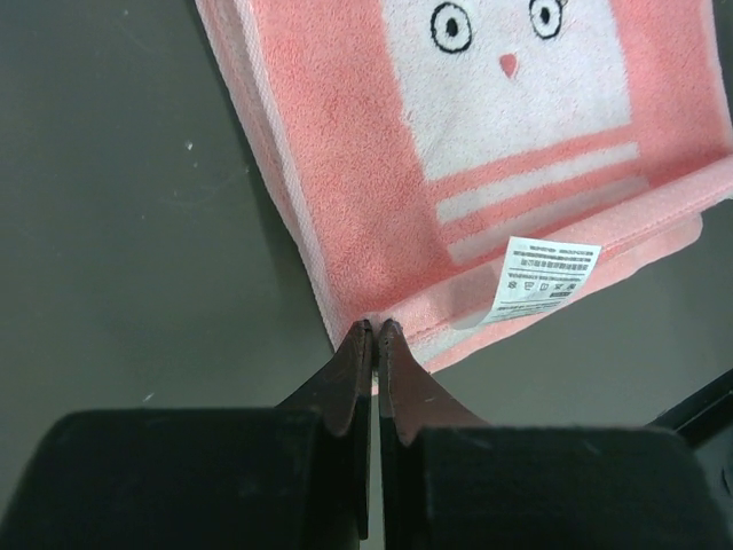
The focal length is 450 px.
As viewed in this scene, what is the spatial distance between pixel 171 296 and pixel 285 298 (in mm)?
42

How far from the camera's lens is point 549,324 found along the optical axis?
0.773 ft

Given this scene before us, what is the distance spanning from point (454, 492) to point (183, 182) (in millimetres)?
153

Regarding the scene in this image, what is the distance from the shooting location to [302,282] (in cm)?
17.9

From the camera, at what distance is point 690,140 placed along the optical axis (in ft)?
0.779

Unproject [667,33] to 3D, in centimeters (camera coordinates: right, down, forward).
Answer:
(14.8, -12.2, 22.2)

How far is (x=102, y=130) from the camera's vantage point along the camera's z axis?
0.145 metres

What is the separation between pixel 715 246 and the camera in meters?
0.284

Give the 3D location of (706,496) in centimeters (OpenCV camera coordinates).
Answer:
(2.3, 1.5, 3.0)

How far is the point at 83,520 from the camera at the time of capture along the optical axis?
0.030 m

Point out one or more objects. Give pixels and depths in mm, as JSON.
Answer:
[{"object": "white care label", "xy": [546, 279], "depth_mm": 163}]

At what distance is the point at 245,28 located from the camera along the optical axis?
0.144 m

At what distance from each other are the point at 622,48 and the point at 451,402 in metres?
0.221

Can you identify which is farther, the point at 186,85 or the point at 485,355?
the point at 485,355

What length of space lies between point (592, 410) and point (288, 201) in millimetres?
215

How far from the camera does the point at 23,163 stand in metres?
0.138

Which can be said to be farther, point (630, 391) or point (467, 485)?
point (630, 391)

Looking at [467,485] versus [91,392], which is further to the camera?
[91,392]
